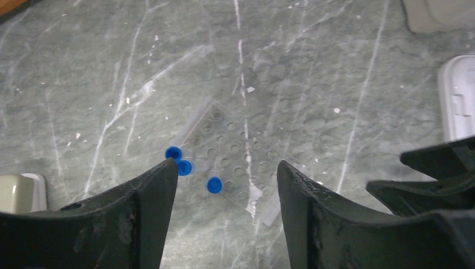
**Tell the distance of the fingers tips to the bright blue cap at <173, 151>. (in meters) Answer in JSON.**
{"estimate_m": 0.069}

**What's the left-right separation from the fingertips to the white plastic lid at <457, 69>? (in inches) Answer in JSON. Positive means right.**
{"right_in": 11.5}

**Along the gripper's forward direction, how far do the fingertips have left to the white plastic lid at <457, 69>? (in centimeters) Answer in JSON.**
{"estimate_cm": 18.5}

